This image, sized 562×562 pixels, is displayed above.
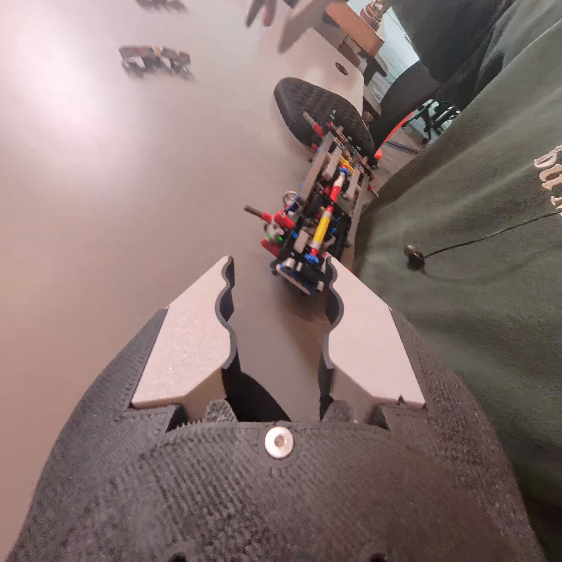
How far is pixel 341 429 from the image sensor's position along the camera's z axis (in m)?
0.052

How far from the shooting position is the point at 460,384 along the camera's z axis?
0.066 metres

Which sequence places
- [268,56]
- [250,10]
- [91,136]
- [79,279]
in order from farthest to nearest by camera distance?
[268,56] → [250,10] → [91,136] → [79,279]

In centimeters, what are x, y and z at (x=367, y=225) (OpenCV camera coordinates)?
(11.1, -7.1, 30.1)

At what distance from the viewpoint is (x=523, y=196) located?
160 millimetres

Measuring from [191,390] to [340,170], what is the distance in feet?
0.850

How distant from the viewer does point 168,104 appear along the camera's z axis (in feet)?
0.794

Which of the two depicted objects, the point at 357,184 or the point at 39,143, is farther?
the point at 357,184

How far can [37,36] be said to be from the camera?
7.85 inches

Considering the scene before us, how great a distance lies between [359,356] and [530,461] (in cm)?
16.5

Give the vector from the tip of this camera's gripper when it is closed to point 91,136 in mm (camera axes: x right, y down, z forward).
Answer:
(-153, -102, 38)

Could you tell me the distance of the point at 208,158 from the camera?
24.2 centimetres

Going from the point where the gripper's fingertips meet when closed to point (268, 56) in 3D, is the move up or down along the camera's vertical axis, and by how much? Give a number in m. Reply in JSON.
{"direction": "up", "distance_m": 0.348}

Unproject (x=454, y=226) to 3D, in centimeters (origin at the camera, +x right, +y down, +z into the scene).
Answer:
(14.0, -4.4, 19.1)

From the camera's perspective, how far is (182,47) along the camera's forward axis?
28.6 centimetres

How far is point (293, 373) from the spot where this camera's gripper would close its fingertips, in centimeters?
10.5

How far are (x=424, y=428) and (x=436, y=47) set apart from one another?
415mm

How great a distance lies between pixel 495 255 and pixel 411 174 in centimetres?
11.2

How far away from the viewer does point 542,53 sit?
177 mm

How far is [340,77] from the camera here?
0.501 m

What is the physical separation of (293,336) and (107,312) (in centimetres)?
14.1

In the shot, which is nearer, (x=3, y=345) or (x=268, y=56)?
(x=3, y=345)

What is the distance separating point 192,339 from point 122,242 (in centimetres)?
13.6

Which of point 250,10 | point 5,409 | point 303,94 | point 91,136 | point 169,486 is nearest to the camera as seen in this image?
point 169,486

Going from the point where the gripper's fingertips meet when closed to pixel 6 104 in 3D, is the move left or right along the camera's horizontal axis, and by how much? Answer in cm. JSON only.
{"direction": "left", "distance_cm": 19.6}

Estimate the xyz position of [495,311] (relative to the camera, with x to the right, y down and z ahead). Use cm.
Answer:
(15.1, 2.1, 16.6)
